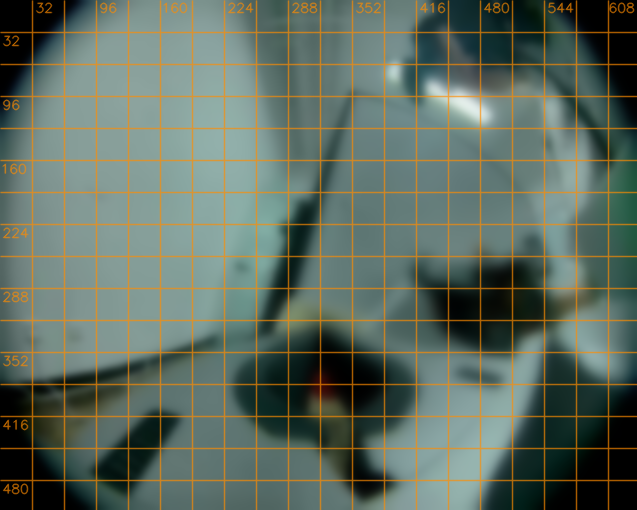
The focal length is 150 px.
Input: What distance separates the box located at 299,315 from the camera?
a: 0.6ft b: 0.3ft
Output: a
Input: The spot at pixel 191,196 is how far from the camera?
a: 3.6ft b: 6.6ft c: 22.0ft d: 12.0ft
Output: a
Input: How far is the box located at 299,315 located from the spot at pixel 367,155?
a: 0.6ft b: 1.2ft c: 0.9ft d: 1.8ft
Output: b
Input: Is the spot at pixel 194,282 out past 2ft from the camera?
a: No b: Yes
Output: b
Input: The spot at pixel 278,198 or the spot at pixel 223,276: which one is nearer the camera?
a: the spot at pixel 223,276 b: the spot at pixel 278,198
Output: a
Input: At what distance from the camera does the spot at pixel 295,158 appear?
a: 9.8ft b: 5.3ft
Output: a
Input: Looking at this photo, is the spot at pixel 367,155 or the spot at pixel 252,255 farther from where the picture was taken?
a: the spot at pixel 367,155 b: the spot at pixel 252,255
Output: b
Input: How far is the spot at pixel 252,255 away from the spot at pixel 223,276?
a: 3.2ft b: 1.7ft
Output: b
